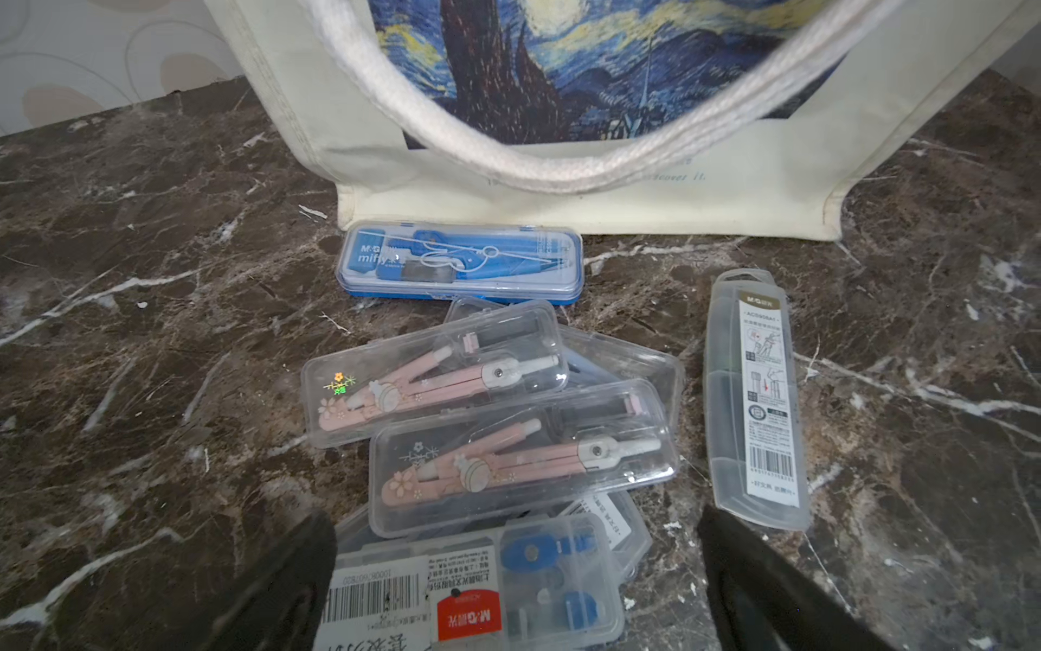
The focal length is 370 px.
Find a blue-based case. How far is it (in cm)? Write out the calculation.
Pixel: (399, 259)
Edge pixels: (340, 257), (582, 266)
Size in pixels = √((582 - 340)² + (266 - 257)²) = 242 px
Real size ≈ 15.6 cm
Depth = focal length × real size / size in pixels = 370 × 15.6 / 242 = 23.9 cm
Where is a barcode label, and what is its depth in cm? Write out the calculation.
Pixel: (764, 459)
Edge pixels: (750, 456), (792, 467)
Size in pixels = √((792 - 750)² + (467 - 456)²) = 43 px
Real size ≈ 2.0 cm
Depth = focal length × real size / size in pixels = 370 × 2.0 / 43 = 17.2 cm
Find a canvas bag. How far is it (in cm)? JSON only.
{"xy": [558, 71], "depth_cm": 17.6}
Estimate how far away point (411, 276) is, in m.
0.23
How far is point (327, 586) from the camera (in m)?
0.09
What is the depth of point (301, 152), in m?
0.20
